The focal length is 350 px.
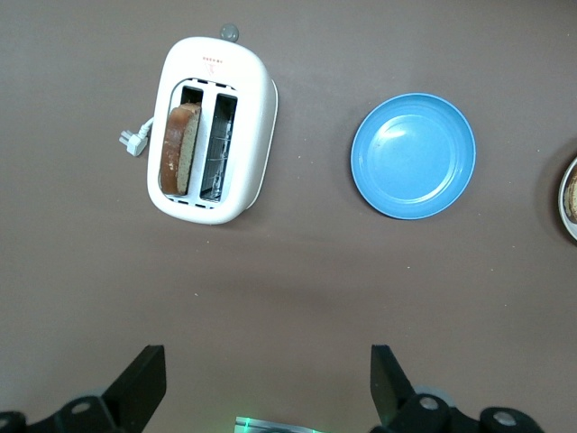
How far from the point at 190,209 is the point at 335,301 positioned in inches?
12.65

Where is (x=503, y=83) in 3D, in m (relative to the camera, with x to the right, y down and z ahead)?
(0.338, -0.218, 0.551)

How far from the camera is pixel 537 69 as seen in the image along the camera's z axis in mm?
547

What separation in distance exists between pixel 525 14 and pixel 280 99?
1.299 feet

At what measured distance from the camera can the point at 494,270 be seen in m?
0.61

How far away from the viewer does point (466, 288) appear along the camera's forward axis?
61.4cm

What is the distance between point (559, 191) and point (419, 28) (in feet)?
1.15

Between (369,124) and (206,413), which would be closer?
(369,124)

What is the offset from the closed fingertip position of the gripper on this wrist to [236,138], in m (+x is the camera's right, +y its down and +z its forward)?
(-0.055, -0.159, 0.250)

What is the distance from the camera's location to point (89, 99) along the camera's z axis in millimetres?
566

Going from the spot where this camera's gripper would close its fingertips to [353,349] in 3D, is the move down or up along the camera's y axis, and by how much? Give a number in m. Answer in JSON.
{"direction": "down", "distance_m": 0.175}

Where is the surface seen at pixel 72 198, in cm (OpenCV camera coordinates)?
(-37.7, -3.7, 59.7)

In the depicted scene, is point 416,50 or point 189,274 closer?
point 416,50

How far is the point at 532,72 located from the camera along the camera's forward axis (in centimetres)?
54.7

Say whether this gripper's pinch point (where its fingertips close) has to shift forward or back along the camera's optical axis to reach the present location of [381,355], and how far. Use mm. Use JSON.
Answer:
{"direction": "back", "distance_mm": 27}

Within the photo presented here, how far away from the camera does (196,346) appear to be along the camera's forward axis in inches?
25.38

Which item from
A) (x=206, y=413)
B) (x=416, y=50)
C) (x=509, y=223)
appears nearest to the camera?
(x=416, y=50)

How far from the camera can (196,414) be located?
672 mm

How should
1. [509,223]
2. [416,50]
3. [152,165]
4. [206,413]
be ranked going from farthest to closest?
1. [206,413]
2. [509,223]
3. [416,50]
4. [152,165]

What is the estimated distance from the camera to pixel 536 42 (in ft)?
1.77

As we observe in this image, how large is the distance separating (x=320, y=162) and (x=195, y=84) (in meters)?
0.24

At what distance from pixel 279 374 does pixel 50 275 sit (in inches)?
17.83

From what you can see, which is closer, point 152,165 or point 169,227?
point 152,165

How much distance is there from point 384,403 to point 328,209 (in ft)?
1.56

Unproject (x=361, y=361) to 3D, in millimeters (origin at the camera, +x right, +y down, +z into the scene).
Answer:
(130, 261, 644)

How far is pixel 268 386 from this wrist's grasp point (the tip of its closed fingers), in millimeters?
554

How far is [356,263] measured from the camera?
0.61 m
